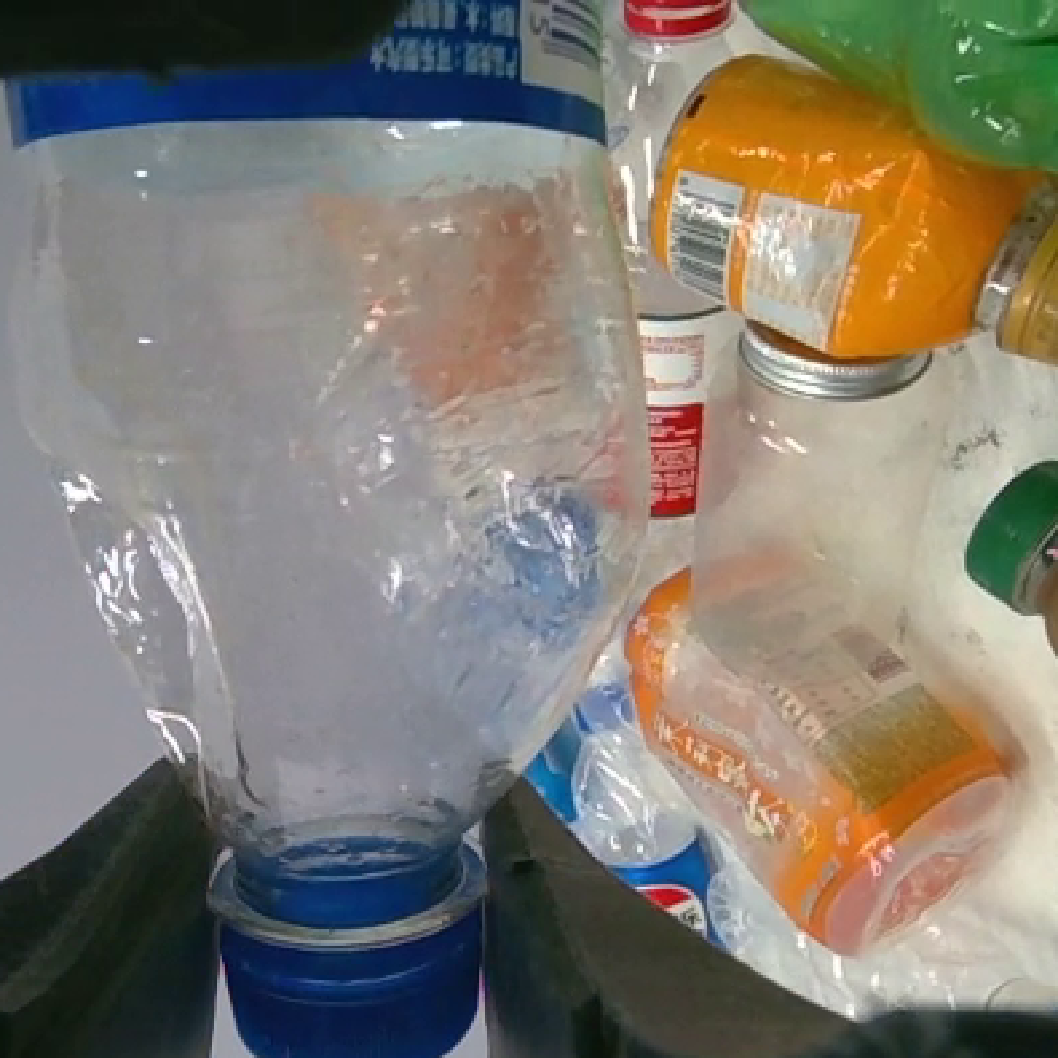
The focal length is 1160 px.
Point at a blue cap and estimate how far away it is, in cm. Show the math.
Position in the image: (349, 997)
Endpoints: (225, 977), (481, 962)
Size in pixels = sqrt((481 - 225)^2 + (977 - 962)^2) = 256 px
Actual size ≈ 2.4 cm
Depth = focal length * actual size / size in pixels = 1160 * 2.4 / 256 = 10.9 cm
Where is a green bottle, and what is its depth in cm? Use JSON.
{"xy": [1021, 79], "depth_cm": 22.7}
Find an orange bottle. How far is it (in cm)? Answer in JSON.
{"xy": [871, 242], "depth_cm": 28.6}
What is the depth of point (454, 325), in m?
0.086
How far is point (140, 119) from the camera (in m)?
0.082
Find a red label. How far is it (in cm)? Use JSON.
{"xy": [681, 462], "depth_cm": 42.6}
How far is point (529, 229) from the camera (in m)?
0.087
